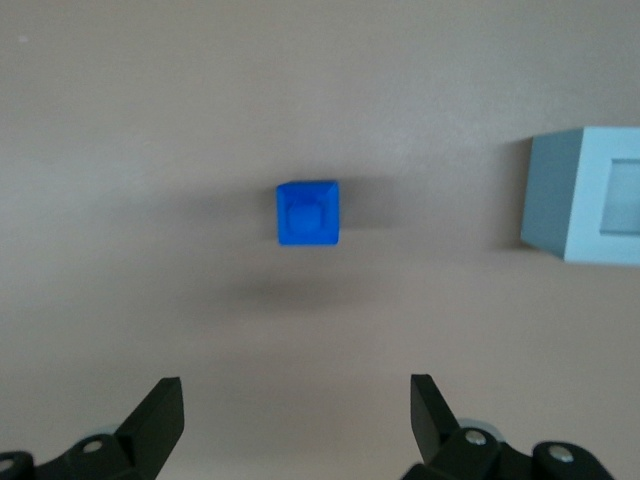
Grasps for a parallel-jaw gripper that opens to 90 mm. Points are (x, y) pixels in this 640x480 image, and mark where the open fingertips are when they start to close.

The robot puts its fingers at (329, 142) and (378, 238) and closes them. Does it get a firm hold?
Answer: No

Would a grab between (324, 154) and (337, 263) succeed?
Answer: Yes

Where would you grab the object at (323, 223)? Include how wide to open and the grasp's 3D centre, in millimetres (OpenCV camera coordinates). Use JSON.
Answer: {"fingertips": [[271, 210], [354, 209]], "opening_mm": 65, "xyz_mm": [-9, -23, 299]}

